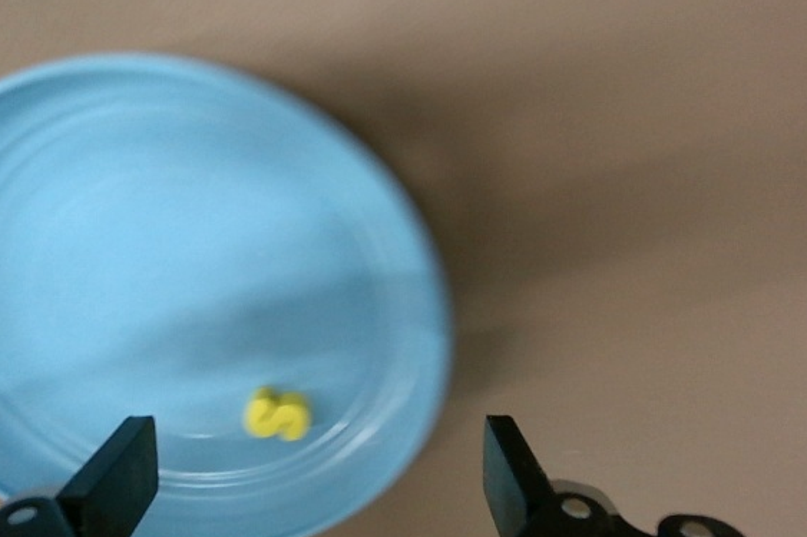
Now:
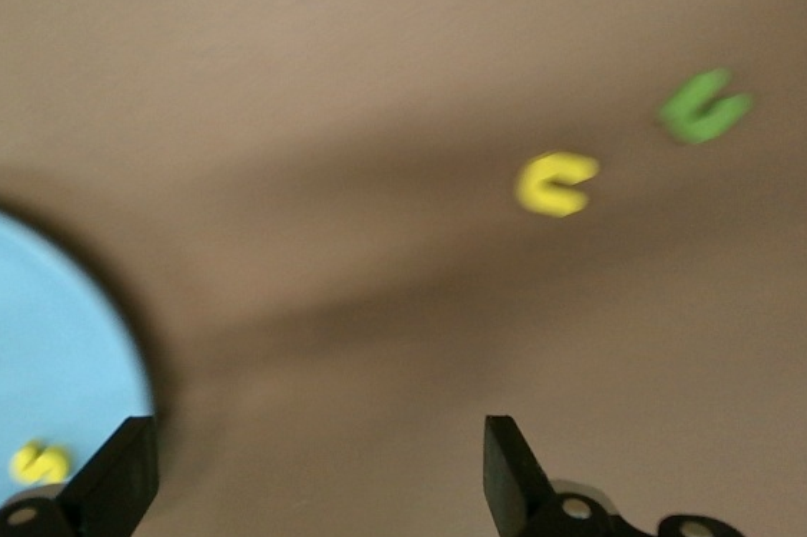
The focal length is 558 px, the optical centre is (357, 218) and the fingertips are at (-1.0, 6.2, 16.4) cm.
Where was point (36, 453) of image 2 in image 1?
[273, 402]
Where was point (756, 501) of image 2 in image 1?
out of view
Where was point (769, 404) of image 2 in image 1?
out of view
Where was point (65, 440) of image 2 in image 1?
[300, 387]
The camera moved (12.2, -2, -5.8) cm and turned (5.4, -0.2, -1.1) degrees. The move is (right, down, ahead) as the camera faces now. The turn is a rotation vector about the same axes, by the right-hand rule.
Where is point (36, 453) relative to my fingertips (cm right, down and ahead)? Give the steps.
Same point in image 1: (273, 402)
Lens distortion: small
With the camera's turn undone = (273, 402) rotated by (-5.4, 0.2, 1.1) degrees = (268, 461)
Parallax in x = 268 - 36 = 232 px
Pixels from centre = 268 - 357 = -89 px
Depth = (focal length · move right - pixels from centre · move ahead) / parallax = (558 · 12.2 - (-89) · (-5.8)) / 232 = (6807.6 - 516.2) / 232 = 6291.4 / 232 = 27.1 cm
Right of the camera ≈ -15.8 cm
Down from the camera ≈ 11.6 cm
Offset = (right, down, depth) - fingertips = (-15.8, 11.6, 27.1) - (-1.0, 6.2, 16.4) = (-14.8, 5.4, 10.7) cm
If I closed now, would that point be between the fingertips? no
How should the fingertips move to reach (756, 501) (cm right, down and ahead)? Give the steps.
Same point in image 1: out of view, so can't triangulate
Depth ≈ 27.4 cm
Right of the camera ≈ 19.8 cm
Down from the camera ≈ 14.1 cm
Offset = (right, down, depth) - fingertips = (19.8, 14.1, 27.4) - (-1.0, 6.2, 16.4) = (20.8, 7.9, 11.0) cm
If I closed now, would that point be between the fingertips? no
